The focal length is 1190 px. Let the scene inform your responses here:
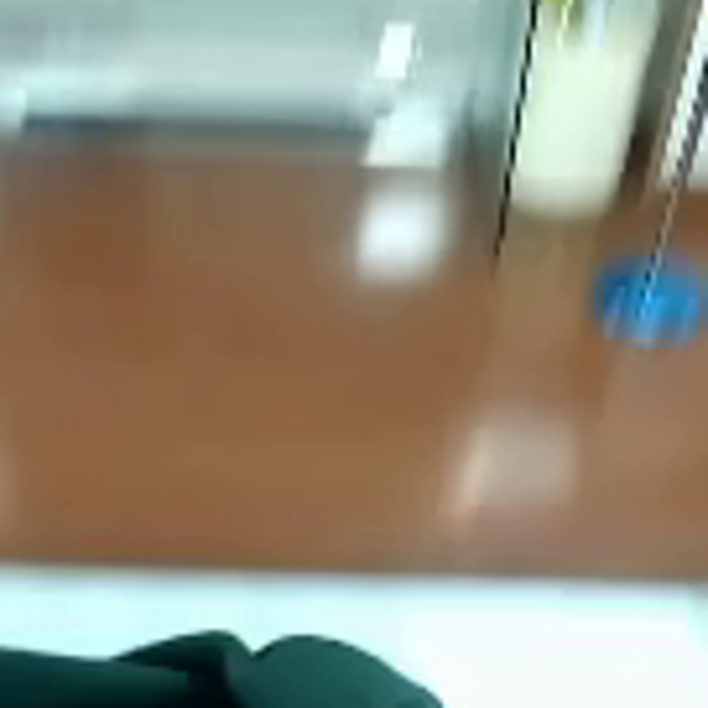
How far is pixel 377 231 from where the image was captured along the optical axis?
1279 millimetres

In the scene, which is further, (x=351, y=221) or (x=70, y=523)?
(x=351, y=221)

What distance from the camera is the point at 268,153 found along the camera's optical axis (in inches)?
55.02

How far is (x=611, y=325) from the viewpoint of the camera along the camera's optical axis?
3.861 feet

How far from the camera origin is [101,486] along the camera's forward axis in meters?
0.943

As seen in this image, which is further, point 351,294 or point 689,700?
point 351,294

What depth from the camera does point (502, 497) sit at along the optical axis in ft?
3.199

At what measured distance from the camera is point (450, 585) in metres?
0.903

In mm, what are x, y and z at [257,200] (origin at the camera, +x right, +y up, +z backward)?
(-105, 165, -1311)

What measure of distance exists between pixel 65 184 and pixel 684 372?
0.677 m

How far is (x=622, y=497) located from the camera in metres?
0.988

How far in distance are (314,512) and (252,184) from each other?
1.679 feet

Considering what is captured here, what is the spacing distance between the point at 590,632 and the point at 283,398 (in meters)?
0.334

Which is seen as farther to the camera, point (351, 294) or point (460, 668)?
point (351, 294)

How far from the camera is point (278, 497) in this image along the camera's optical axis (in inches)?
37.45

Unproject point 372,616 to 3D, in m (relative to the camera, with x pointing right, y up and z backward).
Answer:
(0.014, -0.195, -0.873)

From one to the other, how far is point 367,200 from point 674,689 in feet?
2.186

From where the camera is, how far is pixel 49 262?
1.185m

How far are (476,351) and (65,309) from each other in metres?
0.388

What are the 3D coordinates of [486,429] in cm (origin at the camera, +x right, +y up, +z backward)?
(11.4, -6.6, -103.8)

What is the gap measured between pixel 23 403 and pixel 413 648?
15.89 inches
